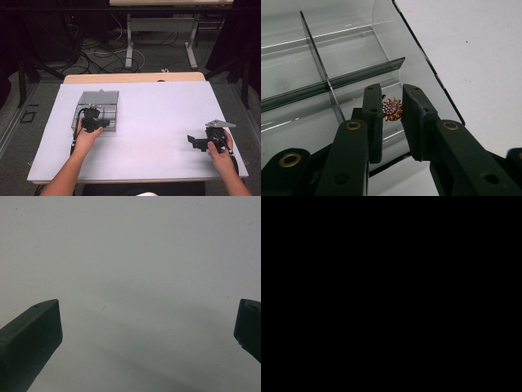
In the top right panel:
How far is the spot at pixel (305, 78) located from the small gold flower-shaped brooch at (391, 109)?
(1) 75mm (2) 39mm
1
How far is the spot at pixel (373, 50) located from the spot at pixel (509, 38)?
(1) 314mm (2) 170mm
2
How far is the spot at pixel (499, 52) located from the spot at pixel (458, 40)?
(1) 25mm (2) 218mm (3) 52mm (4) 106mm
3
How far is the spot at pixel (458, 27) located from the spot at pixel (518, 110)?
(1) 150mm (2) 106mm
2
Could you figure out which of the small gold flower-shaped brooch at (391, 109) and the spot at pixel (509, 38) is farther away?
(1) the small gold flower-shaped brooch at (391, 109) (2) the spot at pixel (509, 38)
2
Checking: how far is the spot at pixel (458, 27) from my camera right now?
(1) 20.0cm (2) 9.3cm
1
